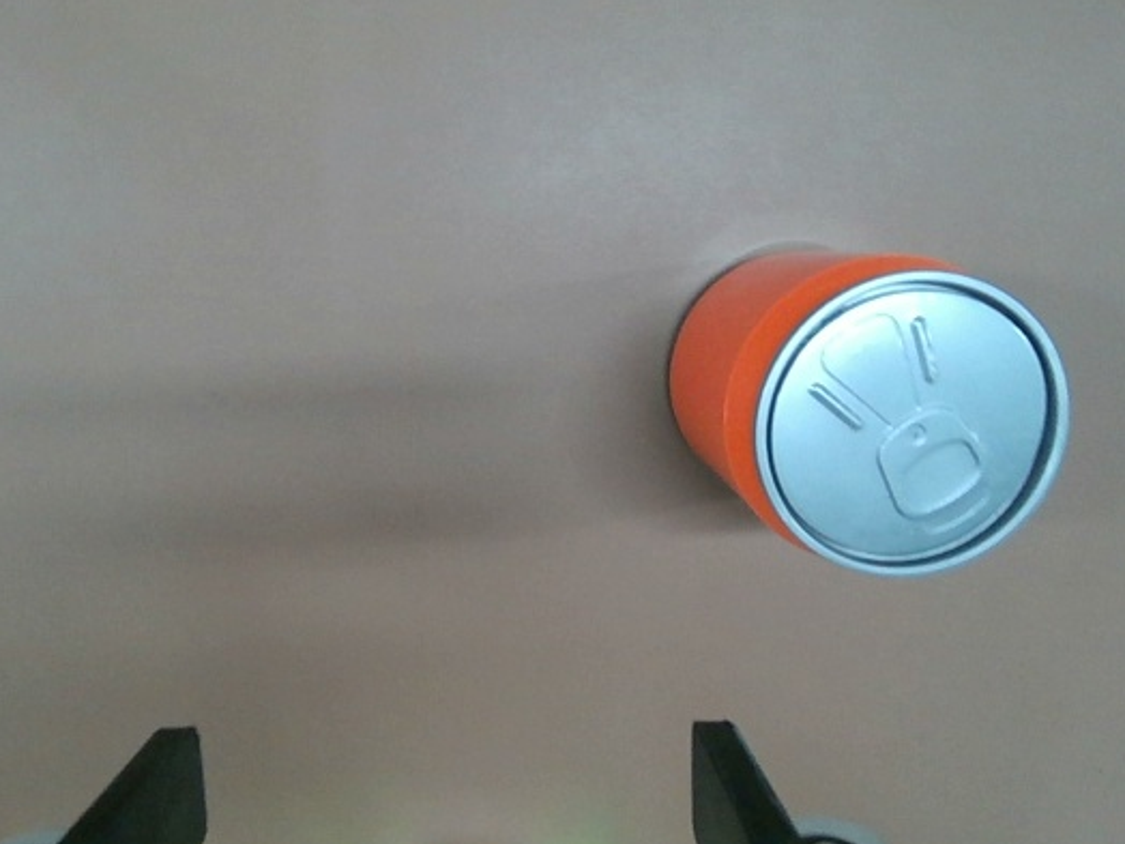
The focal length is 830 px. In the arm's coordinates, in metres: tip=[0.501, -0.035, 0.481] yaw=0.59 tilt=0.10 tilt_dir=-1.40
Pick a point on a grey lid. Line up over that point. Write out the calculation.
Grey lid: pixel (915, 406)
Spot straight below the gripper: (508, 381)
Error right in the image ≈ 0.218 m
Error up in the image ≈ 0.015 m, ignoring height (the point only appears below the landing spot because of the viewpoint)
Image right, in the arm's axes = (cos(yaw), sin(yaw)) = (cos(0.59), sin(0.59)) = (0.831, 0.556)
Image up, in the arm's axes = (-sin(yaw), cos(yaw)) = (-0.556, 0.831)
Move = error right × image right + error up × image up = 0.218 × (0.831, 0.556) + 0.015 × (-0.556, 0.831) = (0.173, 0.134) m
New position = tip + move = (0.501, -0.035) + (0.173, 0.134) = (0.674, 0.099) m
Length of the move = √(0.173² + 0.134²) = 0.219 m
Lined up before moving (within 0.02 m)? 0.219 ≥ 0.02, so no
